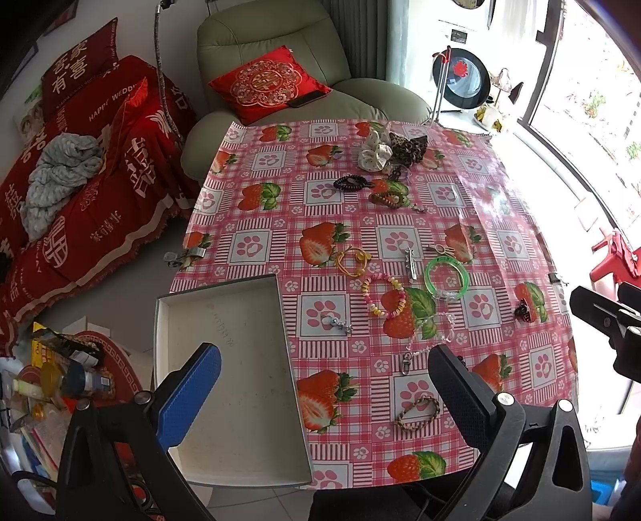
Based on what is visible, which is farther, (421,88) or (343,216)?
(421,88)

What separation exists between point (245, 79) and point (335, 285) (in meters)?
1.038

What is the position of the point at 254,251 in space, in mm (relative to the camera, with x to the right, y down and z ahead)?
(-117, -39, 410)

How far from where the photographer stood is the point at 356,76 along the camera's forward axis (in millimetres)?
1054

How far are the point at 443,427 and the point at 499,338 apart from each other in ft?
0.549

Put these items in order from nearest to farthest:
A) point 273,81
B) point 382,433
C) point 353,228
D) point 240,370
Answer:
point 382,433 → point 240,370 → point 353,228 → point 273,81

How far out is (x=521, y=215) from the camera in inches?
16.67

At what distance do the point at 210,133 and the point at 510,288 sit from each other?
0.994 meters

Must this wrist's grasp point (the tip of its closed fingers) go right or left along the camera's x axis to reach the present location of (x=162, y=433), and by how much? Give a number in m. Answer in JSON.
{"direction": "left", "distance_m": 0.052}

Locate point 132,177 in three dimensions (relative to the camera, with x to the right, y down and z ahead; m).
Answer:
(-0.763, -0.387, 0.717)

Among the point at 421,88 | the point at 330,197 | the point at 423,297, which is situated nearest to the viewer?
the point at 423,297

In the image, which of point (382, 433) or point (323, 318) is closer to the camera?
point (382, 433)

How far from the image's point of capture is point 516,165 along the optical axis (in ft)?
1.691

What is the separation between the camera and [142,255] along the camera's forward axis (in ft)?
3.508

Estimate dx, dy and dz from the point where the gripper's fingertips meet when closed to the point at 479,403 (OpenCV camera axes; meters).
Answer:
(0.054, 0.010, -0.067)

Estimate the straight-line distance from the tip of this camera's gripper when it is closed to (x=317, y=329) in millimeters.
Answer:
218

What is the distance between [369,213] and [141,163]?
90.1 centimetres

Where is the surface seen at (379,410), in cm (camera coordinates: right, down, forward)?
(7.4, 18.1, 28.8)

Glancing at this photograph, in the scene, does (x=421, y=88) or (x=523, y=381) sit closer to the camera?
(x=523, y=381)

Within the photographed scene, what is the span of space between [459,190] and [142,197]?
1123mm

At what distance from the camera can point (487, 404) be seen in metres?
0.061

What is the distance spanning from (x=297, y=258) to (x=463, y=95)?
1863 mm

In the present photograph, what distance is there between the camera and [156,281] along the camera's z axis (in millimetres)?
1004

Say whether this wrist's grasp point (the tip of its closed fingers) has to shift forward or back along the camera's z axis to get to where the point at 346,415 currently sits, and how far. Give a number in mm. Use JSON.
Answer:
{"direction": "forward", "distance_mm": 157}

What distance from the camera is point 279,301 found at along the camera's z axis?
35.5cm

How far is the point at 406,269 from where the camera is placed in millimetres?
379

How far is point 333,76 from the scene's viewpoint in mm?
998
